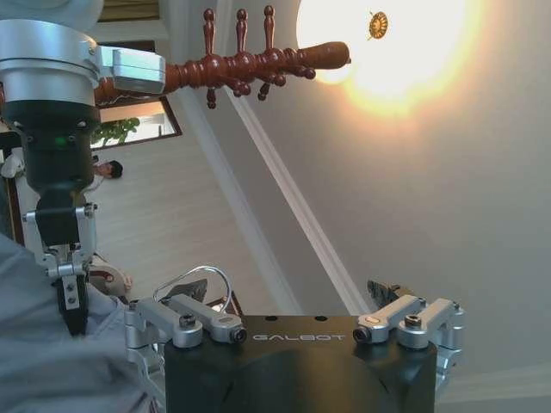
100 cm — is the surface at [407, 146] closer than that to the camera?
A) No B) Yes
A
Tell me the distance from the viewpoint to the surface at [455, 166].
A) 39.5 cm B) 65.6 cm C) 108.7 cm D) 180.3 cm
D
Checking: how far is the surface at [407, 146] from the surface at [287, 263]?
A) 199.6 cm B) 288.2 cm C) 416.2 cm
A
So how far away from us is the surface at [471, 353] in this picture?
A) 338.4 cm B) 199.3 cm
B
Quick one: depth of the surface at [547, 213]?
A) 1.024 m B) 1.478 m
B
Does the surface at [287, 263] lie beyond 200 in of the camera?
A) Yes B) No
B
